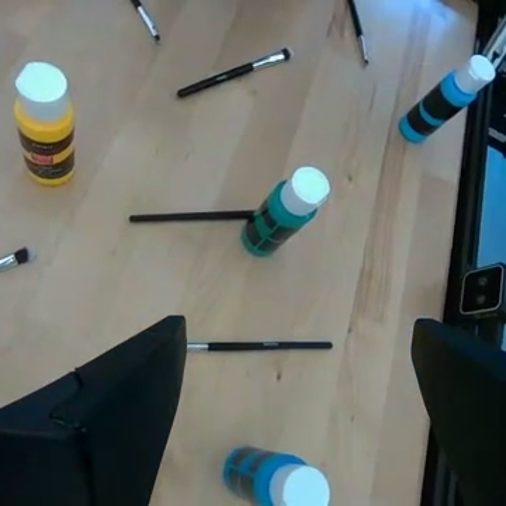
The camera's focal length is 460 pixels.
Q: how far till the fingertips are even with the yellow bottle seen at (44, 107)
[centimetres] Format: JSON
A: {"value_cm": 17.1}
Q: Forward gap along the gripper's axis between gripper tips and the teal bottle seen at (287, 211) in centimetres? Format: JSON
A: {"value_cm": 20.3}
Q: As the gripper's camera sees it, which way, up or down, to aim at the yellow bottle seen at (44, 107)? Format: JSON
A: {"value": "up"}
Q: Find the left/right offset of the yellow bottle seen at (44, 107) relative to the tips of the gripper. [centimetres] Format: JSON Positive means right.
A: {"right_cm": -13.0}
